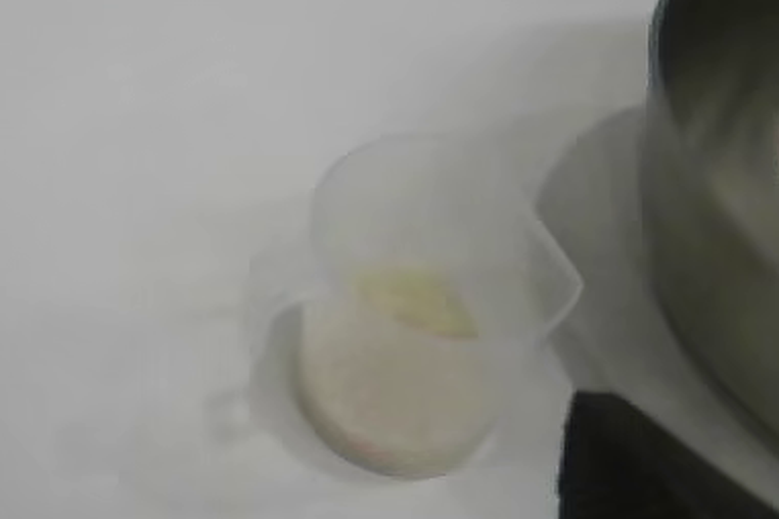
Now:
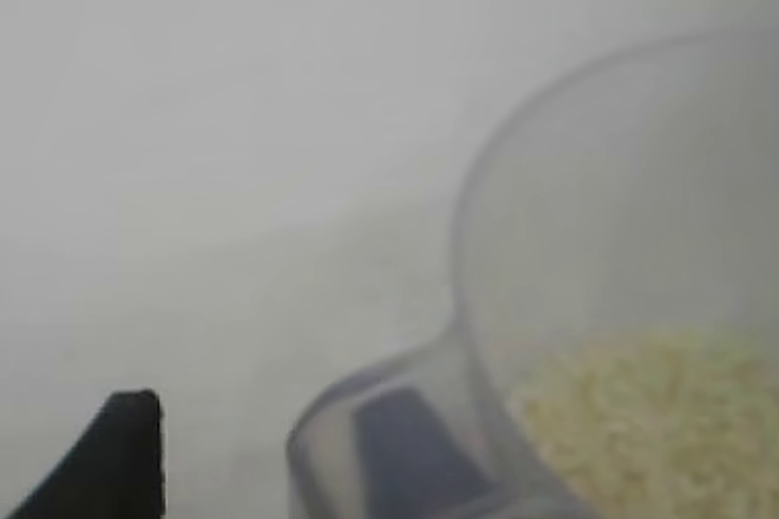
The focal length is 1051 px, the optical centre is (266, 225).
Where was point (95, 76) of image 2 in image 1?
[112, 96]
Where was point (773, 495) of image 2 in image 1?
[437, 335]
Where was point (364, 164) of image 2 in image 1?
[269, 168]
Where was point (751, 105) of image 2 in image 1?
[484, 161]
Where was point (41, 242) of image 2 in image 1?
[84, 191]
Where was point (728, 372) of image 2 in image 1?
[429, 284]
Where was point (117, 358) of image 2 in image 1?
[128, 257]
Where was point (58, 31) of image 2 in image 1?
[87, 64]
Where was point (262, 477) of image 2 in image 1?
[204, 321]
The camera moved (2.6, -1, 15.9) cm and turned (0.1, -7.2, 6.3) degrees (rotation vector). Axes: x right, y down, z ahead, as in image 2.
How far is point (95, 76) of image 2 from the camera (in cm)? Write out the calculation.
Same point in image 1: (112, 96)
Lens distortion: small
Without the rotation = (112, 96) rotated by (-0.1, 7.2, -6.3) degrees = (232, 110)
Parallax in x = 232 - 95 = 137 px
Pixels from centre = 232 - 266 = -34 px
Depth = (focal length * move right - pixels from centre * move ahead) / parallax = (1051 * 2.6 - (-34) * 15.9) / 137 = (2732.6 - (-540.6)) / 137 = 3273.2 / 137 = 23.9 cm
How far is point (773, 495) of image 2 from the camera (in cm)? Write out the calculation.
Same point in image 1: (437, 335)
Lens distortion: small
Without the rotation = (437, 335) rotated by (-0.1, 7.2, -6.3) degrees = (588, 313)
Parallax in x = 588 - 773 = -185 px
Pixels from centre = 588 - 266 = 322 px
Depth = (focal length * move right - pixels from centre * move ahead) / parallax = (1051 * 2.6 - 322 * 15.9) / (-185) = (2732.6 - 5119.8) / (-185) = -2387.2 / (-185) = 12.9 cm
